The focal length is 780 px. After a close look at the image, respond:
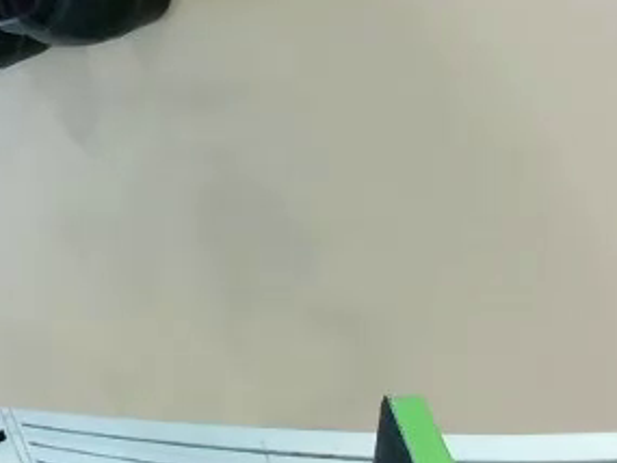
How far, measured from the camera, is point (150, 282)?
55.2 centimetres

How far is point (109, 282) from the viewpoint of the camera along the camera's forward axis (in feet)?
1.90

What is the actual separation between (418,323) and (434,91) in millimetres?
129

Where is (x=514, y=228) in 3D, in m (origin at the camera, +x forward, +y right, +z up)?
(0.383, 0.102, 0.001)

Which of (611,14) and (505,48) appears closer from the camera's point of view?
(611,14)

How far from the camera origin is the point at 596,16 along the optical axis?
323 millimetres

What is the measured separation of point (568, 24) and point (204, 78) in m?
0.22

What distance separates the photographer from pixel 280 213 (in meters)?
0.46

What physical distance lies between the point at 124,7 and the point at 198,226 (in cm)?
15.3

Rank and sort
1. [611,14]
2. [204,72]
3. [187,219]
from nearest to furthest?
1. [611,14]
2. [204,72]
3. [187,219]

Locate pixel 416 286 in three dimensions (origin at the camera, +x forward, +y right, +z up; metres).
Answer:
(0.426, 0.059, -0.030)

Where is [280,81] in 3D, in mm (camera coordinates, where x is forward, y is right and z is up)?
(431, -14, 83)

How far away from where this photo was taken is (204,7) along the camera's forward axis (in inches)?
17.33

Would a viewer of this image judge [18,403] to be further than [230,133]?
Yes

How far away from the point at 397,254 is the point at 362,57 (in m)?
0.11

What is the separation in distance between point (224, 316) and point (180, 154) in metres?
0.11

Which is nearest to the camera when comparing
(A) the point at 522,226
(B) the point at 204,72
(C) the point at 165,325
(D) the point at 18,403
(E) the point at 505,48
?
(E) the point at 505,48

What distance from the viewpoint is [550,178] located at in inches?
14.29

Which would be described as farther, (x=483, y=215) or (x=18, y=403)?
(x=18, y=403)

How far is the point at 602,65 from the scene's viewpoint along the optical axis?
33.0 centimetres

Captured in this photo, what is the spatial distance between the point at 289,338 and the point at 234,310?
4.4 centimetres

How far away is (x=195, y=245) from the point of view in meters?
0.51

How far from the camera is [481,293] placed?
1.328 ft
